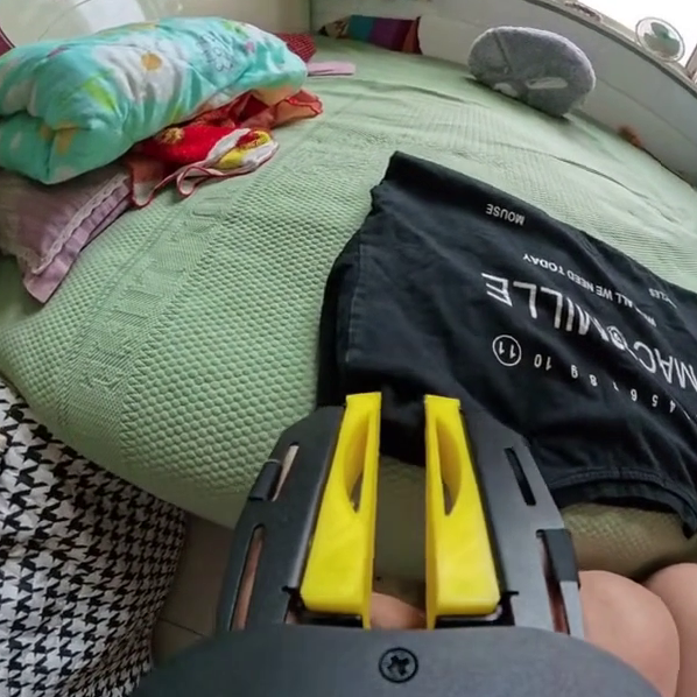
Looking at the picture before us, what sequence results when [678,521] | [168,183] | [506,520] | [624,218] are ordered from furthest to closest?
[624,218] → [168,183] → [678,521] → [506,520]

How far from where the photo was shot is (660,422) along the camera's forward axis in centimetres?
21.6

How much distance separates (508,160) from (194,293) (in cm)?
51.2

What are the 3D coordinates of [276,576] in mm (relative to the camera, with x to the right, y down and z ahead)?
(-18, 48, 60)

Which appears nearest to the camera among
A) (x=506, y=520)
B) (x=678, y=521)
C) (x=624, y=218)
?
(x=506, y=520)

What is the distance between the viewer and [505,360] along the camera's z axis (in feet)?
0.801

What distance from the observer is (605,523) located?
189 mm

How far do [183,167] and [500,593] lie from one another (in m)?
0.493

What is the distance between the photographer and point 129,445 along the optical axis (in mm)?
227

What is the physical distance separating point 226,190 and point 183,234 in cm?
8.0

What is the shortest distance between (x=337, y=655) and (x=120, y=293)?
0.334 m

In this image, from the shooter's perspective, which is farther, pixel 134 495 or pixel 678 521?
pixel 134 495

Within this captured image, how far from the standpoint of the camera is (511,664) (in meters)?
0.032

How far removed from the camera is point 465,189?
0.343 m

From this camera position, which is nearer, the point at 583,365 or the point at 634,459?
the point at 634,459

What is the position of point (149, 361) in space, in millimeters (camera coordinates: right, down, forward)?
(-161, 4, 244)

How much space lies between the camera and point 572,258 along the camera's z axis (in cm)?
32.3

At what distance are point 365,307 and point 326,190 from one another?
203mm

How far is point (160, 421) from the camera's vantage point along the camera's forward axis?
229 mm

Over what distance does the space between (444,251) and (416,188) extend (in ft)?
0.320

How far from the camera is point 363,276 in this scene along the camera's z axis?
25.3 cm

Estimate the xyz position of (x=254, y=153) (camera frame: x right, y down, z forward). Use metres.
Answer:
(-0.130, -0.262, 0.400)

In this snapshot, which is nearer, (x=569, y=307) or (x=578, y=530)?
(x=578, y=530)
